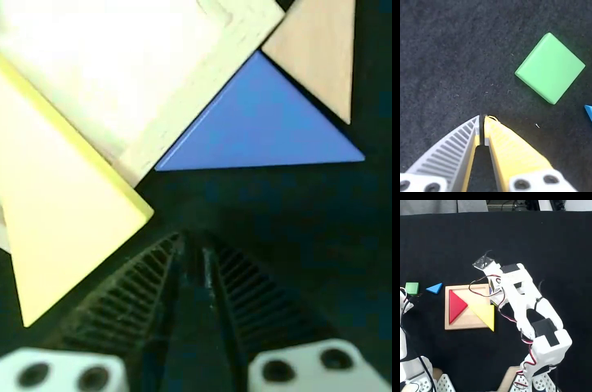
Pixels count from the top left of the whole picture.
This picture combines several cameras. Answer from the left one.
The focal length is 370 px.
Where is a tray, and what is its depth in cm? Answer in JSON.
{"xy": [207, 91], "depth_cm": 11.1}
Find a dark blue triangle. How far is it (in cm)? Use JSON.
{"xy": [263, 122], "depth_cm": 11.2}
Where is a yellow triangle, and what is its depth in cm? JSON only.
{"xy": [51, 205], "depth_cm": 12.8}
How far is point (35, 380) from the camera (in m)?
0.074
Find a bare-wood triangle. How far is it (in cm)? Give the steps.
Location: (316, 49)
Endpoints: (271, 58), (352, 62)
Apparent size = sqrt((352 - 271)^2 + (62 - 58)^2) = 81 px
True size: about 2.3 cm
Depth = focal length * true size / apparent size = 370 * 2.3 / 81 = 10.5 cm
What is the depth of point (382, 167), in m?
0.127
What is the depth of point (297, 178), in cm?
12.9
